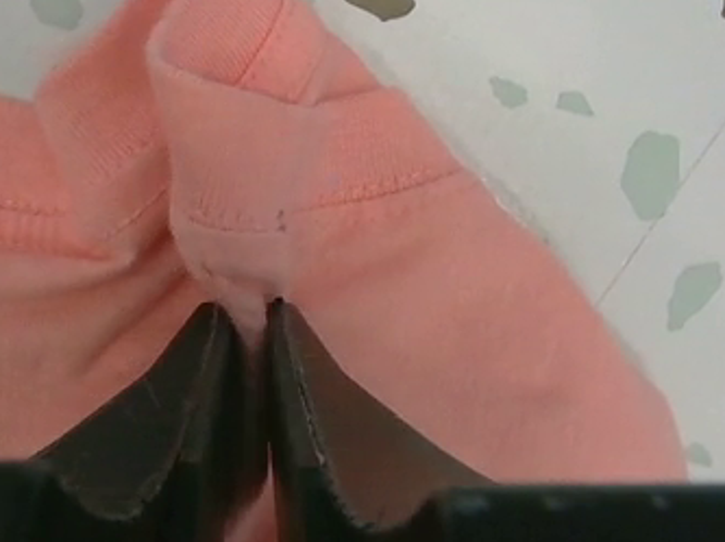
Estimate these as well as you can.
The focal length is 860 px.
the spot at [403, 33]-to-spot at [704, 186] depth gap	25mm
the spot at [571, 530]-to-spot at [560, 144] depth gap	142mm
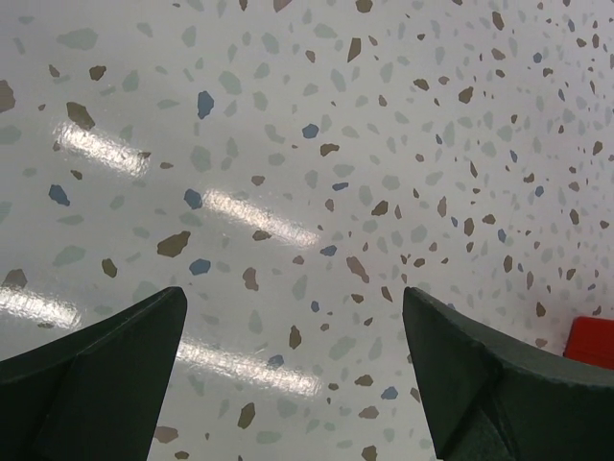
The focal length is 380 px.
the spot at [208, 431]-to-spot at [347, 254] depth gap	49mm
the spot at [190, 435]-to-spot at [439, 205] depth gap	97mm
